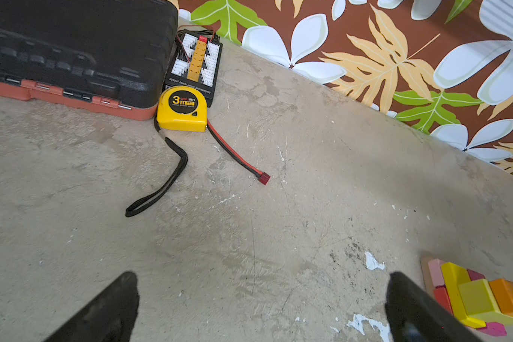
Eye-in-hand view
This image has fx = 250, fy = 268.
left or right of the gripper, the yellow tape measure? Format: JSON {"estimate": "left"}
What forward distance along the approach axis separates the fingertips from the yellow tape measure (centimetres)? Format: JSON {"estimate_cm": 23.8}
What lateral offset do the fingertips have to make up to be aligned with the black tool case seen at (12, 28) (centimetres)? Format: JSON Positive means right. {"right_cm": -23.0}
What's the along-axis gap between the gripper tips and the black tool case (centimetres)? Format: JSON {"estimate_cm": 19.8}
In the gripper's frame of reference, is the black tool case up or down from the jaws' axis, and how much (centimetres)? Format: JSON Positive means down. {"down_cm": -7.3}
